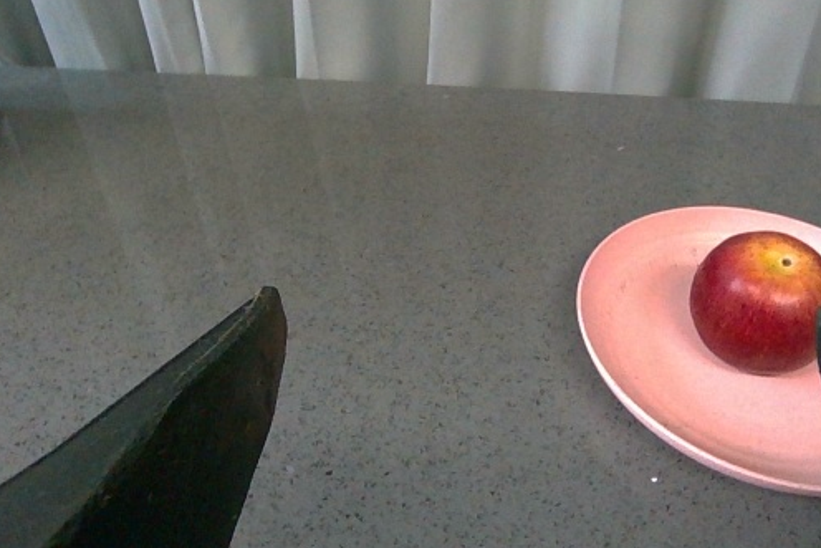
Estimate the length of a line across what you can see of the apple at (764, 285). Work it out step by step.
True span ≈ 8.0 cm
Opposite edges: (736, 366), (783, 233)
Span in the image = √((783 - 736)² + (366 - 233)²) = 141 px
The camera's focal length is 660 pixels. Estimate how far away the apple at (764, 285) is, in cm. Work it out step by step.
Depth = focal length × true span / span in the image = 660 × 8.0 / 141 = 37.4 cm
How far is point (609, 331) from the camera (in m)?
0.411
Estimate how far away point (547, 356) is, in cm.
40.3
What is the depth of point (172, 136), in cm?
65.1
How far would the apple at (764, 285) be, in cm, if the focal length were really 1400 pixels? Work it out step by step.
Depth = focal length × true span / span in the image = 1400 × 8.0 / 141 = 79.4 cm
